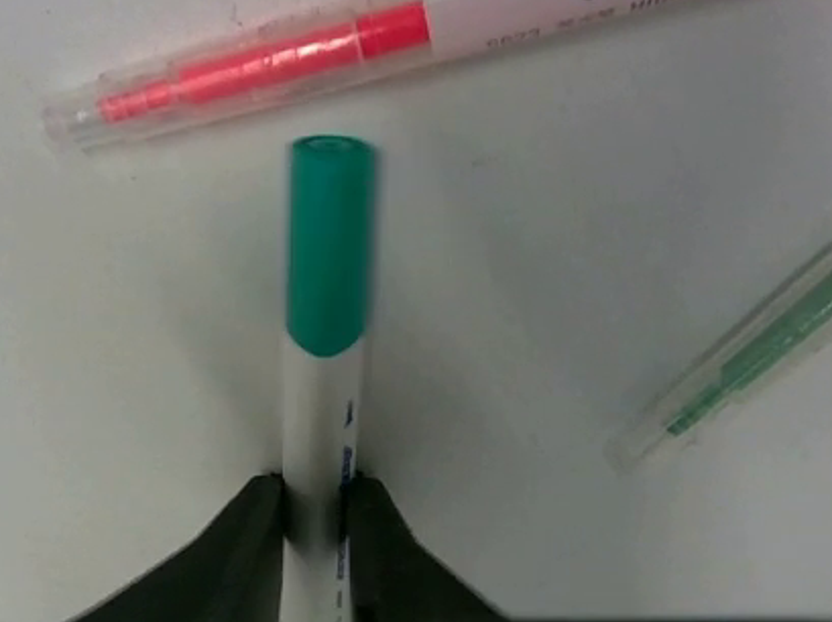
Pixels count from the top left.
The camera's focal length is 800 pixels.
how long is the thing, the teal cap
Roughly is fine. 3 cm
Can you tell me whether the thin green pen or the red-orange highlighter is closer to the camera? the red-orange highlighter
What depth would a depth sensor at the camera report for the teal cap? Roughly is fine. 12 cm
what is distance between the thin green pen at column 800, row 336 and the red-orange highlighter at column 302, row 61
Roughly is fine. 9 cm
